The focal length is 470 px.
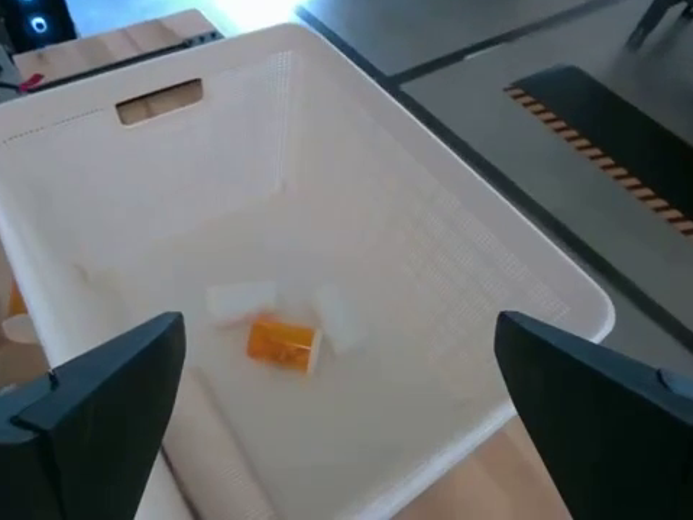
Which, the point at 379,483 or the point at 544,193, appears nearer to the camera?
the point at 379,483

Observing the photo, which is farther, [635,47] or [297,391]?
[635,47]

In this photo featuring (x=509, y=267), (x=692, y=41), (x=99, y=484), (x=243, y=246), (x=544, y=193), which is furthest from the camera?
(x=692, y=41)

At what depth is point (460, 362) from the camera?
1.457ft

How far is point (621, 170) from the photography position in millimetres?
1884

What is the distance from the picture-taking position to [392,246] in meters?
0.459

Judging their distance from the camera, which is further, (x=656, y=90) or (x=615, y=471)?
(x=656, y=90)

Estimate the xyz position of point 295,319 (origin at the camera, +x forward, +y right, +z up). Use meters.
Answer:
(0.487, -0.053, -0.062)

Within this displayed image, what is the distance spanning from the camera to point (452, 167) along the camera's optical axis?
0.357m

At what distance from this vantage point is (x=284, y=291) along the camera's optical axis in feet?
1.648

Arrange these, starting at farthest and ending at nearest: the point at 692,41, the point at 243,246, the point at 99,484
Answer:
1. the point at 692,41
2. the point at 243,246
3. the point at 99,484

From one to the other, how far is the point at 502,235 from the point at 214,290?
295 mm

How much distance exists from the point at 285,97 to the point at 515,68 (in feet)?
6.616

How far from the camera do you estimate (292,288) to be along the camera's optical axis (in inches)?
19.94

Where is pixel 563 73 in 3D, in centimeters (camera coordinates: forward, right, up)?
(219.6, 97.8, 84.5)

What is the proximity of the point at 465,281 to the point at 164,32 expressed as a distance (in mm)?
640

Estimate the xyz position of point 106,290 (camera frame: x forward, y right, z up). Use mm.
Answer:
(473, -252, -32)

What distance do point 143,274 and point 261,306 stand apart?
0.434 feet

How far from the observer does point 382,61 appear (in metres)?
2.124

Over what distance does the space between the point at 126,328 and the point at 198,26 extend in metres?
0.533

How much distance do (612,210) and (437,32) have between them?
1.190 m

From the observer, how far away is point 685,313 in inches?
61.20

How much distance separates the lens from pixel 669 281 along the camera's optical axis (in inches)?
63.71
